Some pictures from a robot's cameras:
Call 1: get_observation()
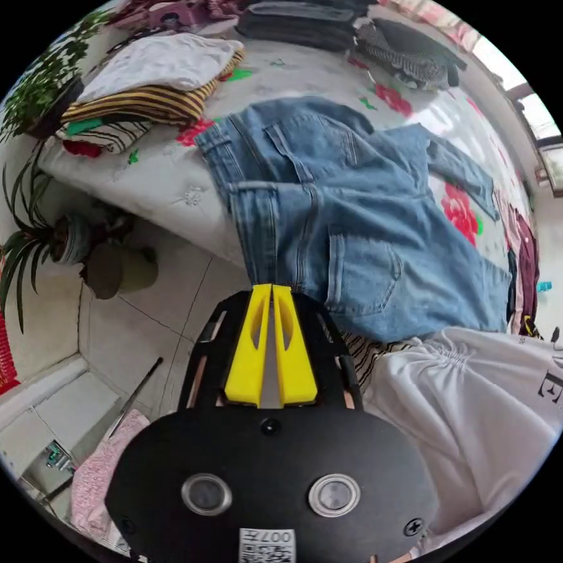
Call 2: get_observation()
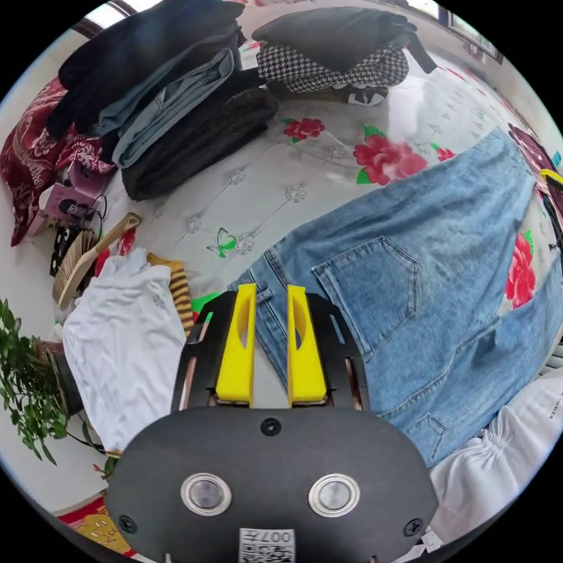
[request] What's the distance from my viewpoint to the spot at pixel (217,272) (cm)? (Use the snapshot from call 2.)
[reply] 28.9 centimeters
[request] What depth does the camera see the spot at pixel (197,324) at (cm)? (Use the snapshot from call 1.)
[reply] 104.8 centimeters
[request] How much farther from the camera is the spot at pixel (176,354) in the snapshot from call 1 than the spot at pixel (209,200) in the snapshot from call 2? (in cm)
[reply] 72.8 centimeters
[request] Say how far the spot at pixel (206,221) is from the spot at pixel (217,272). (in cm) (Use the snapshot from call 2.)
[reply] 10.1 centimeters
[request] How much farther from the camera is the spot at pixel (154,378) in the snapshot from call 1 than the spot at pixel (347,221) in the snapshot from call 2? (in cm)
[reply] 75.7 centimeters
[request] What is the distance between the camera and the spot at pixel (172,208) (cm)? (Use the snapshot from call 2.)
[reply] 33.0 centimeters
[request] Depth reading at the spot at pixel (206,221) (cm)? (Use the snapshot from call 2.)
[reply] 30.6 centimeters
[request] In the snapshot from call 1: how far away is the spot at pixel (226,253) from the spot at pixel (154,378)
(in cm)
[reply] 135.1 centimeters
